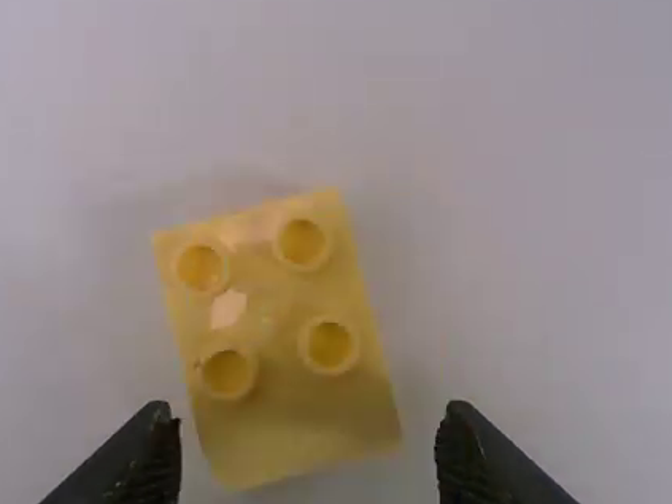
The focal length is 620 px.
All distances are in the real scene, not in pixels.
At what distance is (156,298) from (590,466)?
87mm

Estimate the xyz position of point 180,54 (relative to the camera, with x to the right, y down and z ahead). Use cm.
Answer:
(-3.0, -3.8, 11.7)

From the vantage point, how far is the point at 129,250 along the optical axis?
11.7 centimetres

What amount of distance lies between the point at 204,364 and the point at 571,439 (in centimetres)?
7.1

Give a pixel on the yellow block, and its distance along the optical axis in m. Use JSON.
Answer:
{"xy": [275, 329], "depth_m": 0.094}

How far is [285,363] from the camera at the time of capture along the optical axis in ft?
0.310

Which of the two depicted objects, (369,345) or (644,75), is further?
(644,75)

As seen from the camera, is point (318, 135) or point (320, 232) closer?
point (320, 232)

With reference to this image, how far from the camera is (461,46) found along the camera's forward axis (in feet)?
0.392

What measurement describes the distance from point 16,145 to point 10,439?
5.6cm

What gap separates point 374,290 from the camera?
118mm

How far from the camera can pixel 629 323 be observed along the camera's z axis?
12.0 centimetres

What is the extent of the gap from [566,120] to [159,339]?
8.8 cm

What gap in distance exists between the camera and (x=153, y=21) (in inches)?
4.62

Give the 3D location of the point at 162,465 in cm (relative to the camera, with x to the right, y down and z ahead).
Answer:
(-2.4, 2.9, 8.6)

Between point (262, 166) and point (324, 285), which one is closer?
point (324, 285)

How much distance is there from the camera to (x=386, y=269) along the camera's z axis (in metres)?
0.118

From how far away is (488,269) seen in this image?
119mm
